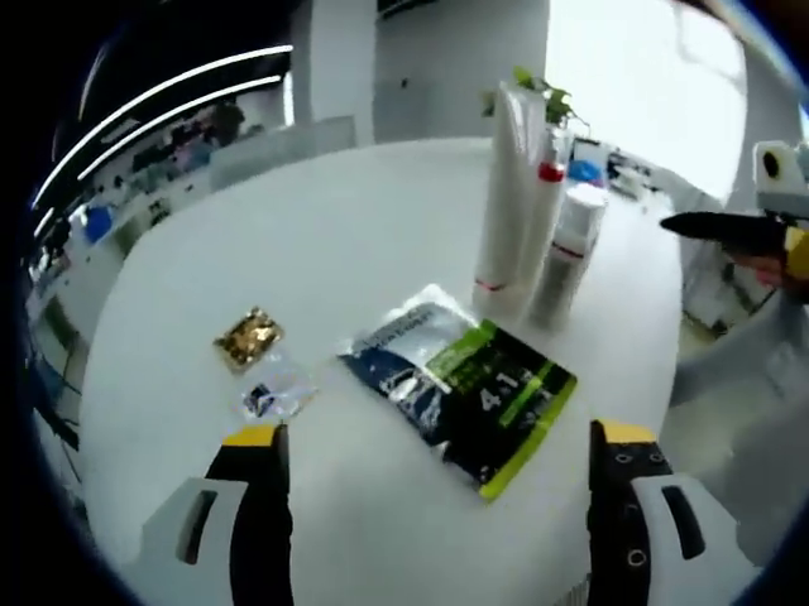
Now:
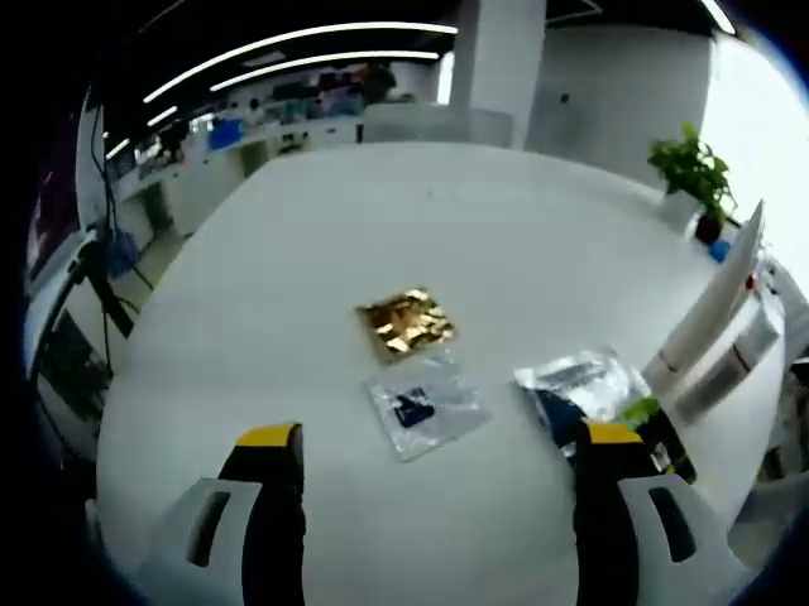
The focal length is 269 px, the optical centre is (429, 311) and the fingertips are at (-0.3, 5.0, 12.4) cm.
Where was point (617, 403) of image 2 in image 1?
[444, 340]
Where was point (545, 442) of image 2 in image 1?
[374, 395]
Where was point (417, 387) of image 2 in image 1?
[260, 385]
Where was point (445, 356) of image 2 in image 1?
[278, 354]
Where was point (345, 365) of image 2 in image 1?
[213, 389]
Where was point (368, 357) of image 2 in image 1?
[227, 375]
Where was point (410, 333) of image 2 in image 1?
[250, 346]
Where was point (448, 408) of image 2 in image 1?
[284, 392]
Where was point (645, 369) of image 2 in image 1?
[471, 299]
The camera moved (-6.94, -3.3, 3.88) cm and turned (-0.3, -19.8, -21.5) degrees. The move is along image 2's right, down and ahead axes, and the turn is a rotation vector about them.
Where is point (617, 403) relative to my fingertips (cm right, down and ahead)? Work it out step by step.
In image 1: (444, 340)
Lens distortion: too large to triangulate
Estimated depth ~ 15.7 cm
Right of the camera ~ 14.1 cm
Down from the camera ~ 7.0 cm
From the fingertips = (right, down, depth) - fingertips = (14.1, 7.0, 15.7) - (-0.3, 5.0, 12.4) = (14.4, 2.0, 3.3) cm
Between the fingers? no
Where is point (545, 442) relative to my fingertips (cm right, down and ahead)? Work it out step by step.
In image 1: (374, 395)
Lens distortion: too large to triangulate
Estimated depth ~ 14.4 cm
Right of the camera ~ 7.3 cm
Down from the camera ~ 8.3 cm
From the fingertips = (right, down, depth) - fingertips = (7.3, 8.3, 14.4) - (-0.3, 5.0, 12.4) = (7.6, 3.3, 2.0) cm
Between the fingers? no
